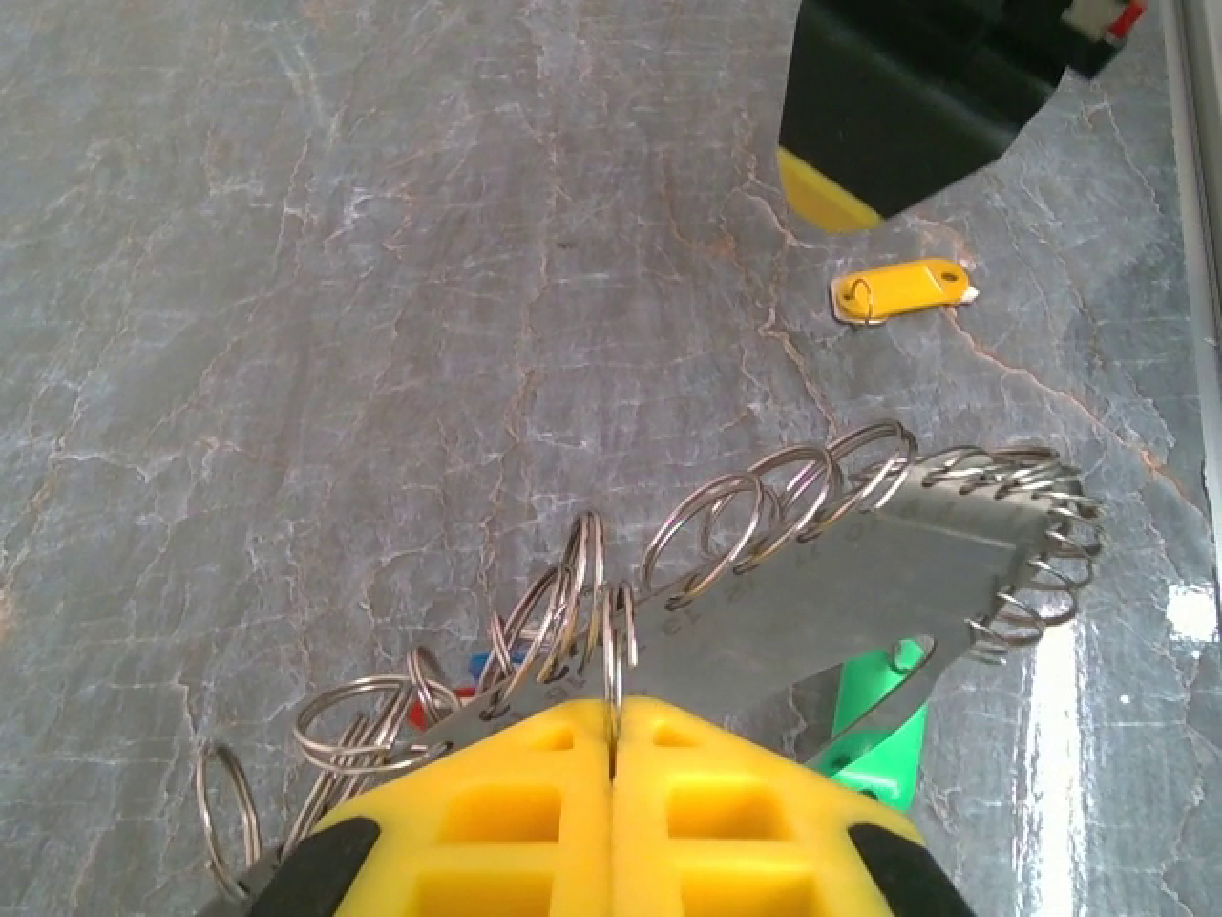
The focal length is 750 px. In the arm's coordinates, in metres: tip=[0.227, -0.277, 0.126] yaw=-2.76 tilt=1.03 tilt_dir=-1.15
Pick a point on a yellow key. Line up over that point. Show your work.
Yellow key: at (902, 291)
Spot straight below the gripper: (647, 844)
Offset right in the image ≈ 0.099 m
Offset up in the image ≈ 0.179 m
Image right, in the arm's axes = (cos(yaw), sin(yaw)) = (cos(-2.76), sin(-2.76)) = (-0.928, -0.372)
Image up, in the arm's axes = (-sin(yaw), cos(yaw)) = (0.372, -0.928)
Move = offset right × image right + offset up × image up = 0.099 × (-0.928, -0.372) + 0.179 × (0.372, -0.928) = (-0.025, -0.203) m
Goal = tip + move = (0.227, -0.277) + (-0.025, -0.203) = (0.202, -0.480) m
Distance to move = √((-0.025)² + (-0.203)²) = 0.205 m
Lined up to begin with (within 0.02 m)? 0.205 ≥ 0.02, so no
